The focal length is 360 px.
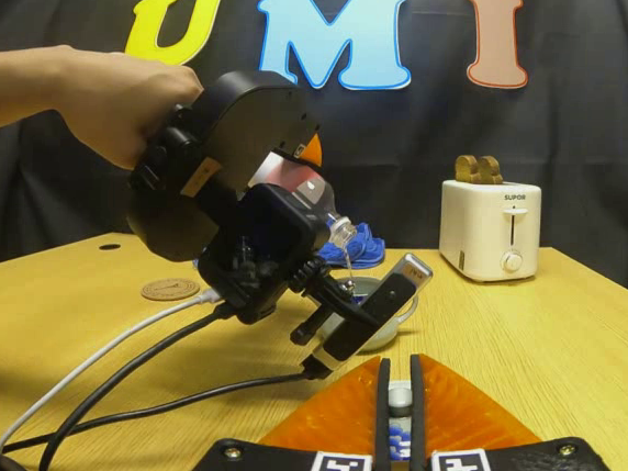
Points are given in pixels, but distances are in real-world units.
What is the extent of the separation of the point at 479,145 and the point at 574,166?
0.239 meters

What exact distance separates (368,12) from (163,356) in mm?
800

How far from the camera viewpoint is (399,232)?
0.737 m

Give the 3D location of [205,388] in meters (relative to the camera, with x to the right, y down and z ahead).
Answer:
(-0.100, 0.148, 0.269)

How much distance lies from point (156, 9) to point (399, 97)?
28.22 inches

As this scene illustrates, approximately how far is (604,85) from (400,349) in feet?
2.557

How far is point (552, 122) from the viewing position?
619mm

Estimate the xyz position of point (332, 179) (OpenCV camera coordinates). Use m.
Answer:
(0.036, -0.133, 0.730)

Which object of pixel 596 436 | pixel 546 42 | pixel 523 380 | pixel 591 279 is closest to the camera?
pixel 596 436

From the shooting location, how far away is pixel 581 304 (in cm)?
35.4

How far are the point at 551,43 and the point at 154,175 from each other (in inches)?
34.76

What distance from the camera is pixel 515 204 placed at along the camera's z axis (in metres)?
0.446

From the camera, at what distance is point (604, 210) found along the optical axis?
1.870 ft

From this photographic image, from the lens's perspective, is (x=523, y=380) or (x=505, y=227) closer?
(x=523, y=380)

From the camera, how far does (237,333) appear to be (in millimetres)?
381

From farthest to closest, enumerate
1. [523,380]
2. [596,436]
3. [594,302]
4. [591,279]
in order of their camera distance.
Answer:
[591,279] → [594,302] → [523,380] → [596,436]

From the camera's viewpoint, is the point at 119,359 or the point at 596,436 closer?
the point at 596,436

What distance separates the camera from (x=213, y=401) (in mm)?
247

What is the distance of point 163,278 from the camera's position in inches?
22.51

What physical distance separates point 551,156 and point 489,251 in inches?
15.37

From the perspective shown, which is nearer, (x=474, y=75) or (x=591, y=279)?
(x=591, y=279)

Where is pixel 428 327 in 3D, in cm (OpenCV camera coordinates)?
(12.5, 12.1, 37.0)

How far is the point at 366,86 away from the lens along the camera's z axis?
0.666 m
